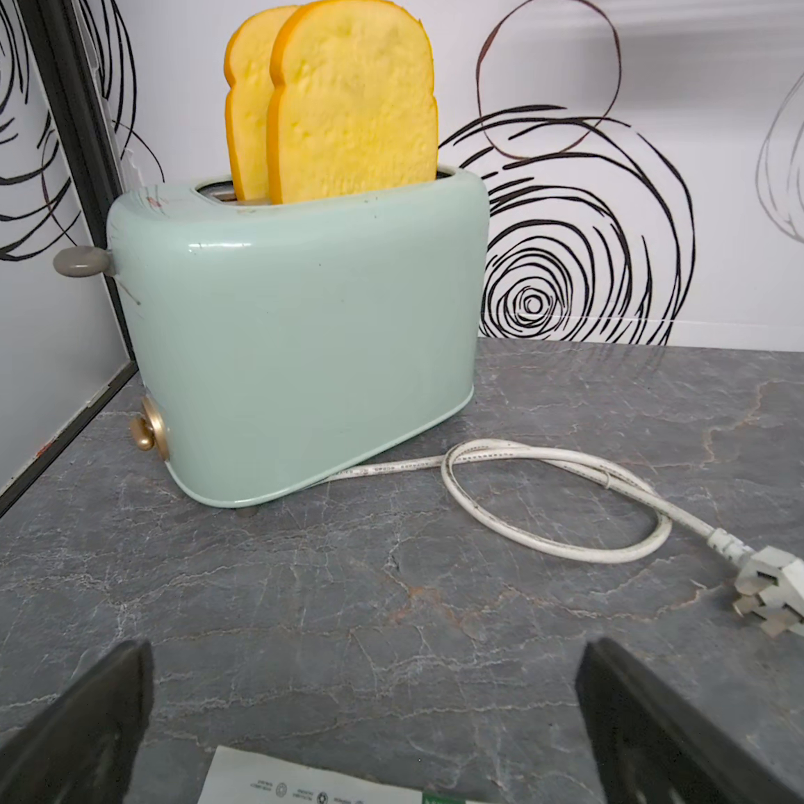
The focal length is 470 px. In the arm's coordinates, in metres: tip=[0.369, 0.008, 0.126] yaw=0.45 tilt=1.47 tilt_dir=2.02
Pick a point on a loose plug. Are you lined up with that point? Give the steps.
Loose plug: pixel (784, 595)
Going straight down, the gripper lands: below the picture
Offset right in the picture ≈ 0.199 m
Offset up in the picture ≈ 0.083 m
Picture right, in the arm's axes = (cos(yaw), sin(yaw)) = (cos(0.45), sin(0.45)) = (0.900, 0.435)
Picture up, in the arm's axes = (-sin(yaw), cos(yaw)) = (-0.435, 0.900)
Move = offset right * picture right + offset up * picture up = 0.199 * (0.900, 0.435) + 0.083 * (-0.435, 0.900) = (0.143, 0.161) m
New position = tip + move = (0.369, 0.008) + (0.143, 0.161) = (0.512, 0.169) m
Length of the move = sqrt(0.143^2 + 0.161^2) = 0.215 m
Lined up (within 0.02 m)? 0.215 >= 0.02, so no
